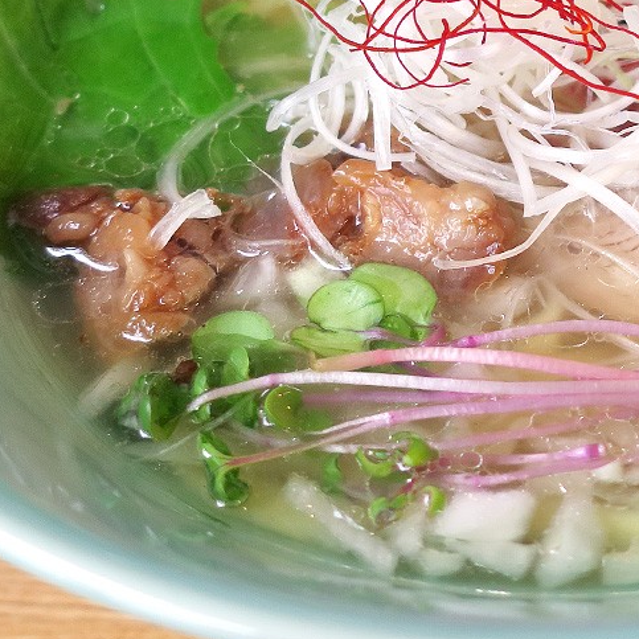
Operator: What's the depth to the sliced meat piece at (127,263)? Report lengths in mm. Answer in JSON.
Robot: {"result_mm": 227}
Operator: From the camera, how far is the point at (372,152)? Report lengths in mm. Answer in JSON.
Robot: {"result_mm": 240}
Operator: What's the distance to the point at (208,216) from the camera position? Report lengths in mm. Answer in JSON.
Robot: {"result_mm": 232}
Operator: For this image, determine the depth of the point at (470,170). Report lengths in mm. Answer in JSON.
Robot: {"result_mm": 238}
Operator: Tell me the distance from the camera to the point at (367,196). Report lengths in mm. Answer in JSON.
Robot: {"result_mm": 235}
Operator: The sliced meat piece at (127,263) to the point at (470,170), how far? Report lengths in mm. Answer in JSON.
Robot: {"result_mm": 48}
